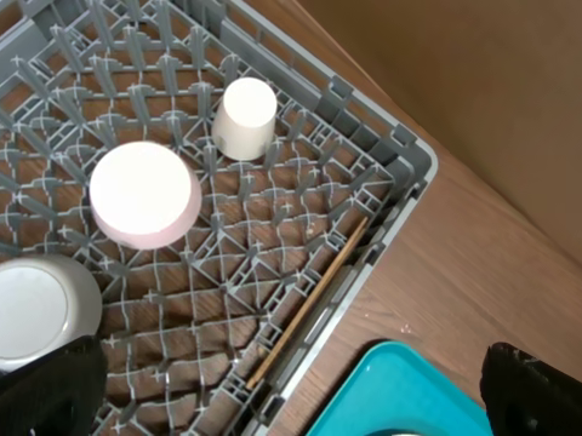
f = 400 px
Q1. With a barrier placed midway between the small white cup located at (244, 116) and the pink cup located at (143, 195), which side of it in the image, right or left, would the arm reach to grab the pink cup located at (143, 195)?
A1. Left.

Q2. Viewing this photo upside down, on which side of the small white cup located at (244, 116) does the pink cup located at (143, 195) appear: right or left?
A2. Right.

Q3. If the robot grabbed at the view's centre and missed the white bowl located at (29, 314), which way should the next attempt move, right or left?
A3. Left.

